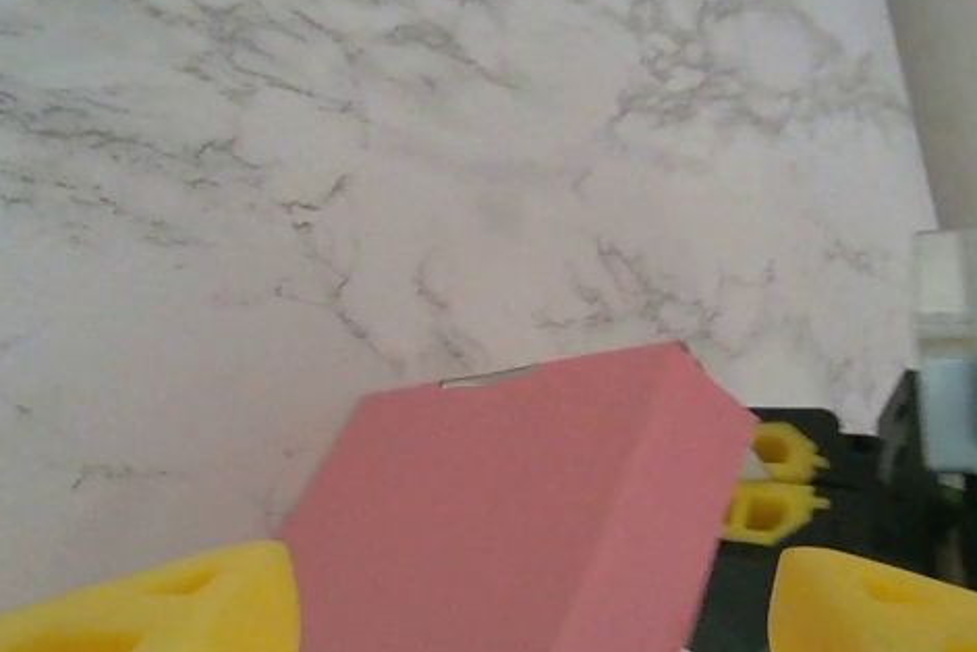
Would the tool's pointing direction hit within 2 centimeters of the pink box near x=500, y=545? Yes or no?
No
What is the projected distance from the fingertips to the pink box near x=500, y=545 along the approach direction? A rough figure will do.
Approx. 0.05 meters
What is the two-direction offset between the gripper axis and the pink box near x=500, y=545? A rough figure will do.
0.01 meters to the left and 0.04 meters down
